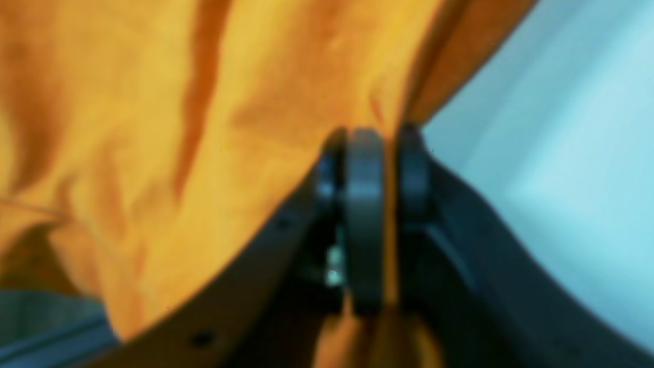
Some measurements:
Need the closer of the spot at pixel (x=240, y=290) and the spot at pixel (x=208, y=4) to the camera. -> The spot at pixel (x=240, y=290)
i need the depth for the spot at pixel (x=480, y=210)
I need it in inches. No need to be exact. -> About 3 inches
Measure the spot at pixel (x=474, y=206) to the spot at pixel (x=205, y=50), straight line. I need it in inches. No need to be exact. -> About 5 inches
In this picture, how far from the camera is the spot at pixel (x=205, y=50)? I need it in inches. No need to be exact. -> About 6 inches
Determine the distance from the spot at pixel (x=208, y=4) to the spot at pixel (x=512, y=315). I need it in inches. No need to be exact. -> About 6 inches
